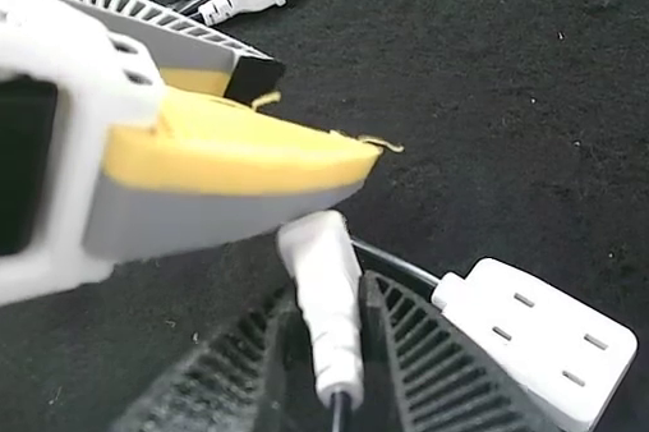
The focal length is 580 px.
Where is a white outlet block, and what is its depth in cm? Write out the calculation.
Pixel: (538, 343)
Opposite edges: (436, 285), (615, 391)
Span in pixels = √((615 - 436)² + (391 - 285)²) = 208 px
Actual span ≈ 5.8 cm
Distance from the camera = focal length × actual span / span in pixels = 580 × 5.8 / 208 = 16.2 cm
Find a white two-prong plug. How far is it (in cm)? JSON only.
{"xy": [322, 279], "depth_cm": 11.9}
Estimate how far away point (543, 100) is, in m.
0.232
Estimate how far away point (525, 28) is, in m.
0.256
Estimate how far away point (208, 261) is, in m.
0.203
